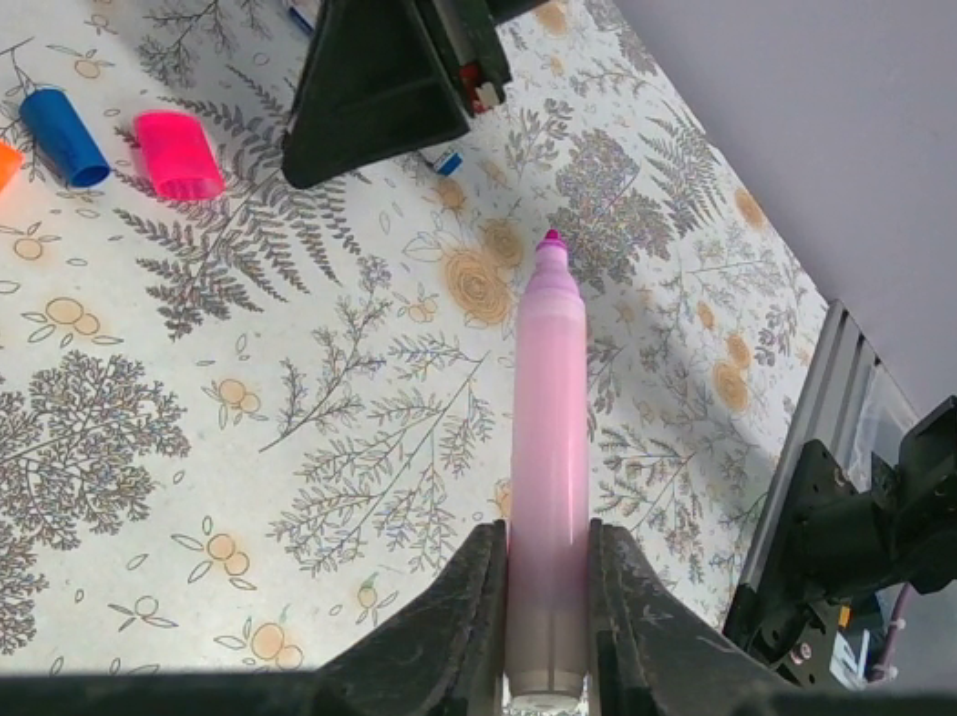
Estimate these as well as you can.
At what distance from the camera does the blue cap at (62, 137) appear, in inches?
about 10.8in
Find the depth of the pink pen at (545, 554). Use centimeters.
about 13.2cm
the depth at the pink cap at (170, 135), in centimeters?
about 30.2cm
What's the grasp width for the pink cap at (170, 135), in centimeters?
about 2.5cm
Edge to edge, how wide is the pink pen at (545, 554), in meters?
about 0.013m
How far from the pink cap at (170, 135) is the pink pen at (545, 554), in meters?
about 0.266m
